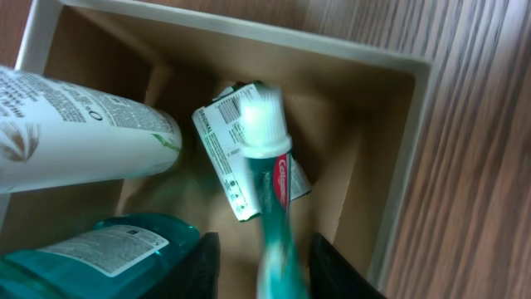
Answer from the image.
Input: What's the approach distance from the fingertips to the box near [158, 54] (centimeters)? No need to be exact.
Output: I'd say 13 centimeters.
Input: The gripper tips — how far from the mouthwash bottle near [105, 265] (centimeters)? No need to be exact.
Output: I'd put it at 9 centimeters.
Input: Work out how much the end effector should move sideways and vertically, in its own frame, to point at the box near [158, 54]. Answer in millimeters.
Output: The alignment correction needed for the box near [158, 54] in the tool frame is 77 millimeters to the left and 49 millimeters up.
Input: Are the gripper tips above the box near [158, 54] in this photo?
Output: No.
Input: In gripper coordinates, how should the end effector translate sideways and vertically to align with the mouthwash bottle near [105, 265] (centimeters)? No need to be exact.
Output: You'd move 8 centimeters to the left and 4 centimeters down.
